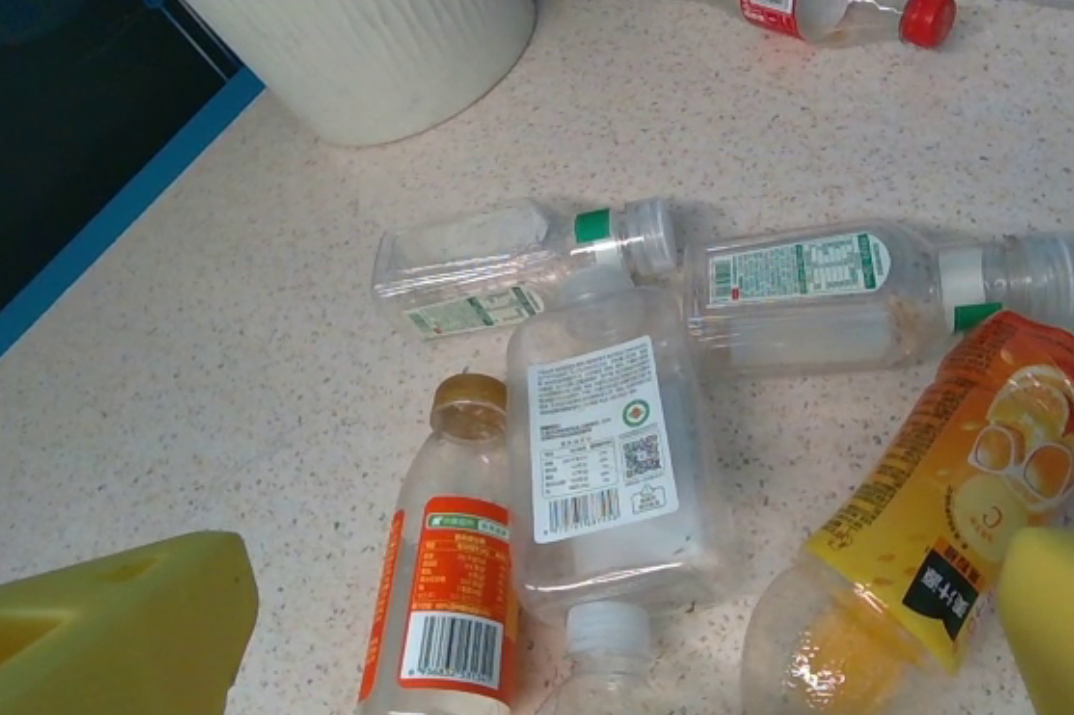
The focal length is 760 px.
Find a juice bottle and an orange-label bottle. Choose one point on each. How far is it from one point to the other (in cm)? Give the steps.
Juice bottle: pixel (882, 598), depth ≈ 24.1 cm
Orange-label bottle: pixel (461, 629), depth ≈ 28.3 cm
Difference across the image ≈ 14.6 cm
Depth difference = 28.3 − 24.1 = 4.2 cm
Total distance = √(difference across the image² + depth difference²) = √(14.6² + 4.2²) = 15.2 cm
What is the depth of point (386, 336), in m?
0.461
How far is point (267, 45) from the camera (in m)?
0.508
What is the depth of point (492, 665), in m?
0.282
